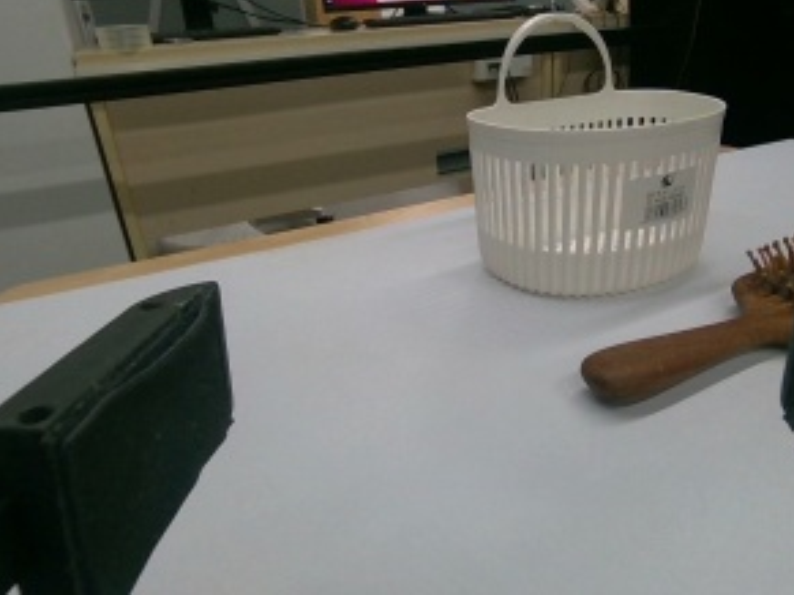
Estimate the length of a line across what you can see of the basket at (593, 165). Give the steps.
True span ~ 14.4 cm
Edge pixels: (469, 138), (711, 181)
Apparent span = sqrt((711 - 469)**2 + (181 - 138)**2) = 246 px
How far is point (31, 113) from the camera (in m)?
1.184
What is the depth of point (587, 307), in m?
0.345
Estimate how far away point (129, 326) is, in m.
0.076
